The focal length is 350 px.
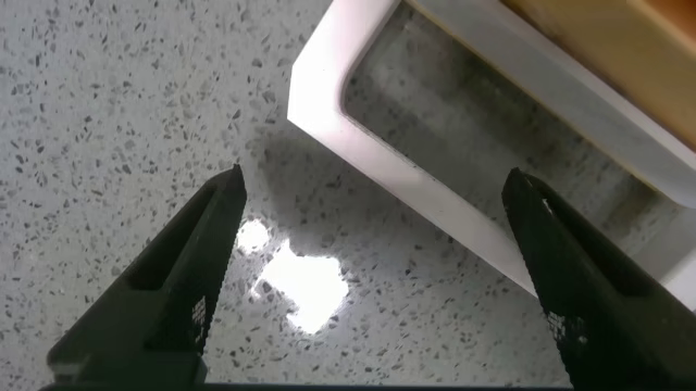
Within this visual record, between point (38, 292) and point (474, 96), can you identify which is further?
point (38, 292)

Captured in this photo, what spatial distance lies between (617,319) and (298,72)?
98 millimetres

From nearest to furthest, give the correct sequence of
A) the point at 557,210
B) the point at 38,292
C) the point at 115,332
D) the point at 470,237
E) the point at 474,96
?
1. the point at 115,332
2. the point at 557,210
3. the point at 470,237
4. the point at 474,96
5. the point at 38,292

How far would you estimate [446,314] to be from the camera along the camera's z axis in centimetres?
15.7

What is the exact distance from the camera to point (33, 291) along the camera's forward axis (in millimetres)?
163

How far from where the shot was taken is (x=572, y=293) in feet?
0.28

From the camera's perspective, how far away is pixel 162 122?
0.482ft

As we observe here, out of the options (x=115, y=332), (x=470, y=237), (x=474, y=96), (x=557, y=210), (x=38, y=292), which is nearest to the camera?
(x=115, y=332)

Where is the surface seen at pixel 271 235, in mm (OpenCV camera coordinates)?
(-32, 16, 154)

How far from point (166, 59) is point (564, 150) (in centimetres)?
16.6

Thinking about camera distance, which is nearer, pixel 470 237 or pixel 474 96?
pixel 470 237

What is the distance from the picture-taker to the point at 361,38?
10.1 centimetres

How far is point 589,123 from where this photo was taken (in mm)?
131

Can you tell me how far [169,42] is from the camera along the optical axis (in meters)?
0.14

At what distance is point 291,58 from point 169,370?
0.384ft

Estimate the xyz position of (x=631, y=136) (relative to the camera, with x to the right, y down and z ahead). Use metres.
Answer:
(0.103, -0.023, 0.126)

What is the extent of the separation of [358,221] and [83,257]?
0.415ft

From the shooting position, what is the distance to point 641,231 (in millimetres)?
147

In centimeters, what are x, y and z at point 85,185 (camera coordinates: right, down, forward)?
(-11.4, -0.6, 15.3)

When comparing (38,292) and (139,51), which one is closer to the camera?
(139,51)

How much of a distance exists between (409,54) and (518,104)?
48 mm

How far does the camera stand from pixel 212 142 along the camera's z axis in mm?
148

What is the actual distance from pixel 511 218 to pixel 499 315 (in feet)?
0.20
